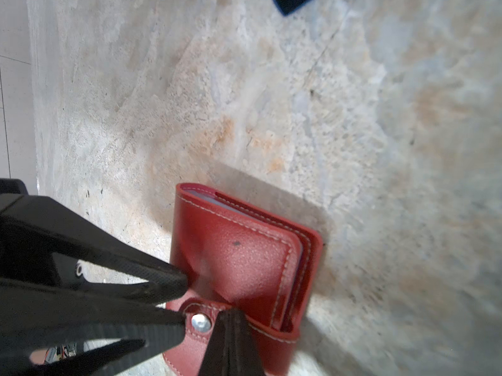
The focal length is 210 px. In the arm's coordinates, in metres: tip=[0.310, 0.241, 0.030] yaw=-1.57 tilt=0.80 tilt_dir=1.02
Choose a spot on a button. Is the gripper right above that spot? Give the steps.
Button: at (200, 323)
Where the gripper would land: (253, 304)
Error right in the picture: about -0.012 m
Error up in the picture: about -0.002 m
Picture right, in the arm's axes = (cos(yaw), sin(yaw)) = (cos(-1.57), sin(-1.57)) = (0.001, -1.000)
Picture up, in the arm's axes = (-sin(yaw), cos(yaw)) = (1.000, 0.001)
Move = error right * picture right + error up * picture up = -0.012 * (0.001, -1.000) + (-0.002) * (1.000, 0.001) = (-0.002, 0.012) m
New position = tip + move = (0.310, 0.241) + (-0.002, 0.012) = (0.308, 0.253) m
Length of the move = sqrt((-0.002)^2 + 0.012^2) = 0.012 m
Lined up (within 0.02 m)? 0.012 < 0.02, so yes
